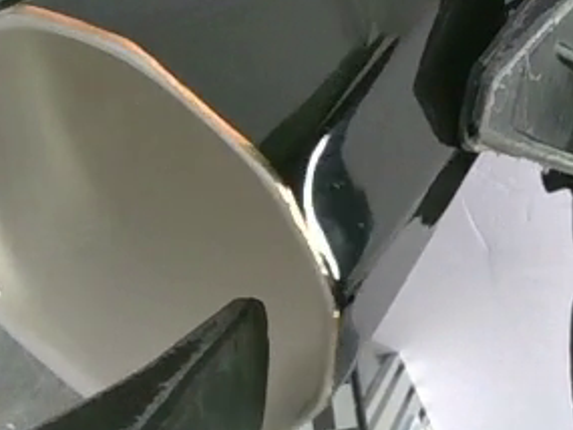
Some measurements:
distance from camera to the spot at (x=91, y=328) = 7 in
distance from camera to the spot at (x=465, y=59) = 7 in
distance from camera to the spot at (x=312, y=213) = 5 in
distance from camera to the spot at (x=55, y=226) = 7 in
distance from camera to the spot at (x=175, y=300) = 6 in
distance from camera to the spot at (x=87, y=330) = 7 in
